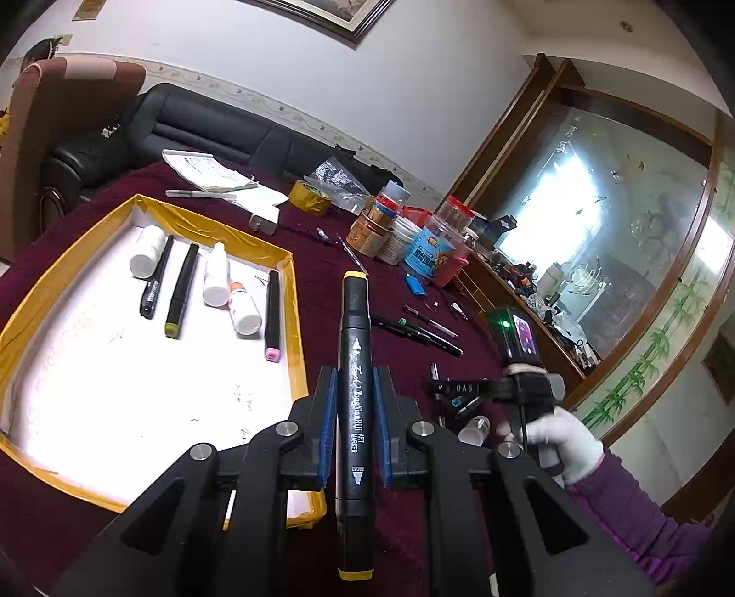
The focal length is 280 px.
From this vantage point, how far off is the surface at column 234, row 271, in cm? Round it. Reply in plain English. Answer: Roughly 33 cm from the viewpoint.
Straight-line distance, the surface at column 239, row 315 to the surface at column 234, row 271, in cm? Round it. Reply in plain English. Answer: Around 10 cm, point to point.
The surface at column 560, row 268 or the surface at column 356, row 182, which one's closer? Reply in plain English. Answer: The surface at column 560, row 268 is in front.
If I drew a straight line from the surface at column 356, row 182 to the surface at column 479, row 405, how long would it be, in cm? Round it. Reply in plain English. Answer: They're about 141 cm apart.
Next: the surface at column 508, row 209 or the surface at column 225, row 84, which is closer to the camera? Reply in plain English. Answer: The surface at column 225, row 84 is the nearer one.
